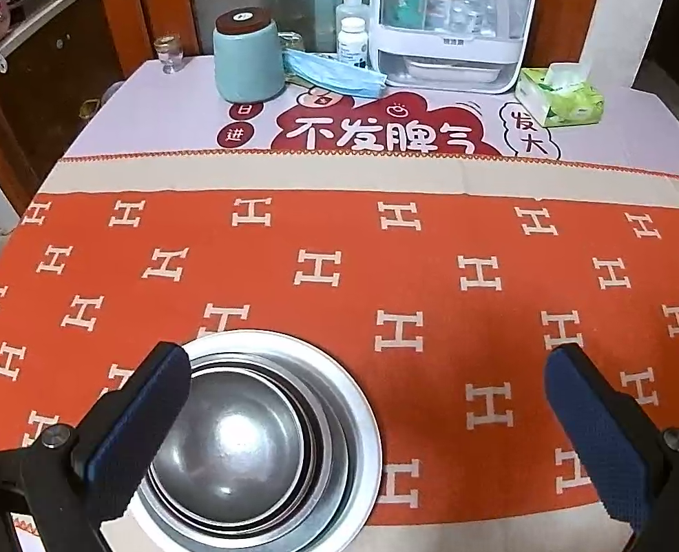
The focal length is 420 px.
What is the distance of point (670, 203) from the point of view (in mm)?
488

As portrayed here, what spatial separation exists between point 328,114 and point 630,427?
604 millimetres

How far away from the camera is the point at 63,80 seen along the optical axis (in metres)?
1.275

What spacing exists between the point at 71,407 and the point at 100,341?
79mm

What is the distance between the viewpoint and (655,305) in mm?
397

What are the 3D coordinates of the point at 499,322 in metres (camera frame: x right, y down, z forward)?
(0.159, 0.049, 0.402)

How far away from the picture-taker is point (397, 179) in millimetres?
517

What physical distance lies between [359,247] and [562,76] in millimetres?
446

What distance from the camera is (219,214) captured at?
48.8cm

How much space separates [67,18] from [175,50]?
1074 millimetres

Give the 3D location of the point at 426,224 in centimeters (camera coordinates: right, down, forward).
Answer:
(9.9, -5.8, 47.4)

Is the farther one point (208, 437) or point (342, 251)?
point (342, 251)

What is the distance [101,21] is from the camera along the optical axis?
4.627 feet

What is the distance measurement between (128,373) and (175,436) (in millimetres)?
147

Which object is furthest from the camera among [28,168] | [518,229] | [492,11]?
[28,168]

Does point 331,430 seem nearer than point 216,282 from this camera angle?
Yes

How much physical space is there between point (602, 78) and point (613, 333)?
2.028 ft

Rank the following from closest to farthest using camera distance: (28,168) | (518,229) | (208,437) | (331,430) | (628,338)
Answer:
(208,437) → (331,430) → (628,338) → (518,229) → (28,168)

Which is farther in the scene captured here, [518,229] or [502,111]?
[502,111]

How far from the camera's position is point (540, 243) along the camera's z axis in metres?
0.456

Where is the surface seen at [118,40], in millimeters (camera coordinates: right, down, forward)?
(-500, -500, 737)

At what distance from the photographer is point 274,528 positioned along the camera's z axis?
24.2 cm

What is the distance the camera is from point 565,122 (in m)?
0.576
